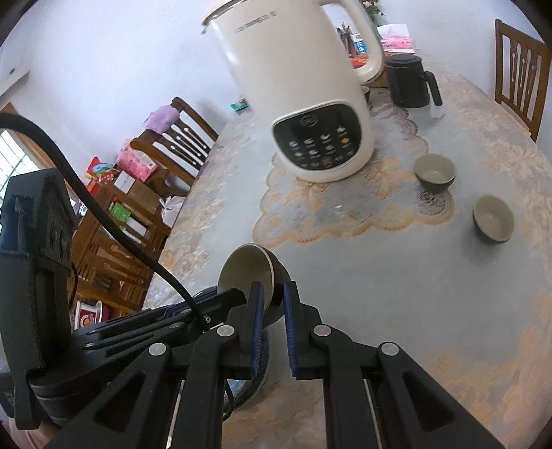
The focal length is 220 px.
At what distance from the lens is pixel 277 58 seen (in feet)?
0.614

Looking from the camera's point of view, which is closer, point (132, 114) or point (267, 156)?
point (267, 156)

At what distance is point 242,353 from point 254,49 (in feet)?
0.858

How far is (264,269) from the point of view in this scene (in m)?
0.146

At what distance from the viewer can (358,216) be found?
0.272 metres

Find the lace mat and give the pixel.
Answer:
[344,213]

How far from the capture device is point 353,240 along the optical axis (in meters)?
0.256

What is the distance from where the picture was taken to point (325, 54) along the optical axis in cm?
18.2

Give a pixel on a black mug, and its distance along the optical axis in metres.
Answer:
(408, 81), 0.299 metres

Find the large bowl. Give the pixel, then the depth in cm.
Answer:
(253, 274), 15.3 cm

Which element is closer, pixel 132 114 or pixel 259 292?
pixel 259 292

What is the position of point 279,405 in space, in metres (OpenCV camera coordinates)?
(0.005, 0.191, 0.176)

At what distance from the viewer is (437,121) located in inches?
11.43

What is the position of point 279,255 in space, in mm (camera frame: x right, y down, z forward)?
(5, 42, 295)

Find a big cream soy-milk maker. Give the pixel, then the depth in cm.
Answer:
(301, 91), 21.2 cm

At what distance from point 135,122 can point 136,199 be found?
62.2 centimetres

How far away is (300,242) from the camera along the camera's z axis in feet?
0.955

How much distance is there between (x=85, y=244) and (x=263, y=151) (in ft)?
2.054

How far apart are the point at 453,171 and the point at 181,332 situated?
30.6cm

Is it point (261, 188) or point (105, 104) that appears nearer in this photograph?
point (261, 188)

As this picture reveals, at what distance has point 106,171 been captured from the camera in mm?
1317
